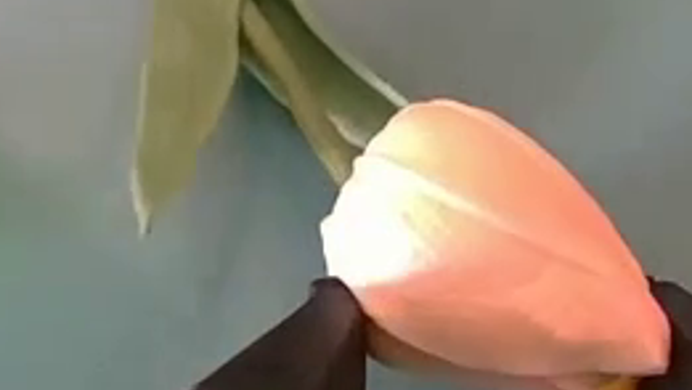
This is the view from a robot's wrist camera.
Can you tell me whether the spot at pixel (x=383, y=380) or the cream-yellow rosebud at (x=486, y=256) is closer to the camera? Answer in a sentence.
Measured from the camera, the closer of the spot at pixel (x=383, y=380) and the cream-yellow rosebud at (x=486, y=256) is the cream-yellow rosebud at (x=486, y=256).

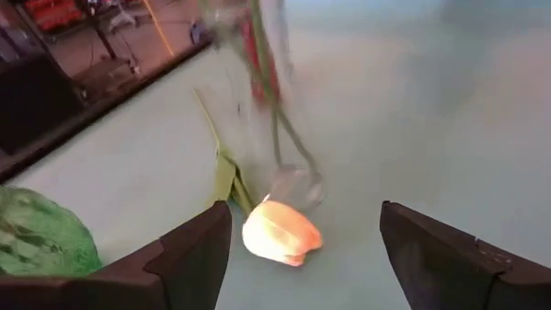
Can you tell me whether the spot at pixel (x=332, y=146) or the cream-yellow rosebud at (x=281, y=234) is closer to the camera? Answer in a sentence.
Measured from the camera, the closer of the spot at pixel (x=332, y=146) and the cream-yellow rosebud at (x=281, y=234) is the cream-yellow rosebud at (x=281, y=234).

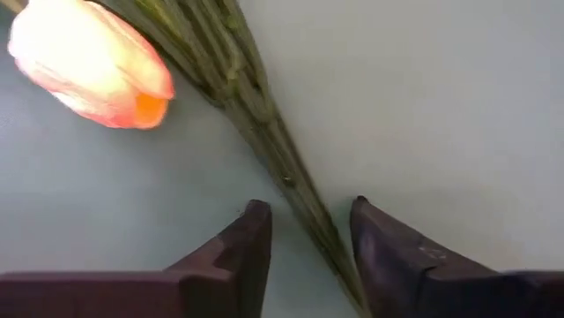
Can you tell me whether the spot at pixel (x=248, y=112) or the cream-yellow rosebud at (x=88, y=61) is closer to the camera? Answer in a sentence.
Measured from the camera, the closer of the spot at pixel (x=248, y=112) and the cream-yellow rosebud at (x=88, y=61) is the cream-yellow rosebud at (x=88, y=61).

